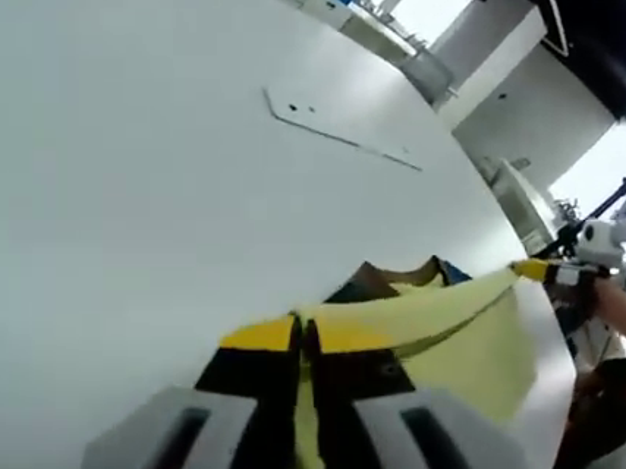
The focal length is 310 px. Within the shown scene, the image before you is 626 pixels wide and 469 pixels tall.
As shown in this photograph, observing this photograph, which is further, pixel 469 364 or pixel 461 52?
pixel 461 52

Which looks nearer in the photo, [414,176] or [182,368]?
[182,368]

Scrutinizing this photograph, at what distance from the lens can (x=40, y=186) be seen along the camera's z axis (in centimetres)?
12.1

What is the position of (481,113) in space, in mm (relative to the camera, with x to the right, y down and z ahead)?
(2782, -1859, 4213)

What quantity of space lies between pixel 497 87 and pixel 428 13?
73.90 inches

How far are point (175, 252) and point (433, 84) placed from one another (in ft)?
9.43

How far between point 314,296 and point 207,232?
8.2 cm

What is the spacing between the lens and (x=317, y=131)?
0.33 metres

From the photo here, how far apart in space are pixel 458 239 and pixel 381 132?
7.90 inches

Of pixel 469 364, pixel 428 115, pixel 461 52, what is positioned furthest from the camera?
pixel 461 52

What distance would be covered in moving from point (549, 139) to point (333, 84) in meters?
4.74

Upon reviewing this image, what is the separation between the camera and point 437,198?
0.45m

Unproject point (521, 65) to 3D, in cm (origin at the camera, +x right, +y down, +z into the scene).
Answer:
(344.4, -256.0, 359.8)

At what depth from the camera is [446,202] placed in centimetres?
46.4

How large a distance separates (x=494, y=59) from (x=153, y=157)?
448.8 cm

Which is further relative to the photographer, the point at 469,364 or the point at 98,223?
the point at 469,364

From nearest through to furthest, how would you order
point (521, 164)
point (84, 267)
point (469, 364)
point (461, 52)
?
point (84, 267)
point (469, 364)
point (521, 164)
point (461, 52)

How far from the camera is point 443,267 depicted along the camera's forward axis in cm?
31.2

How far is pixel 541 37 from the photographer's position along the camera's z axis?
9.424ft

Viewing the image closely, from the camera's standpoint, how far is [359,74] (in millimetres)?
603

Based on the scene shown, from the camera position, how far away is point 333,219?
26.4cm

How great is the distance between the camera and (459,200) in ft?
1.70

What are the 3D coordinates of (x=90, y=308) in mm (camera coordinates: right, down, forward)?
(-104, 40, 116)
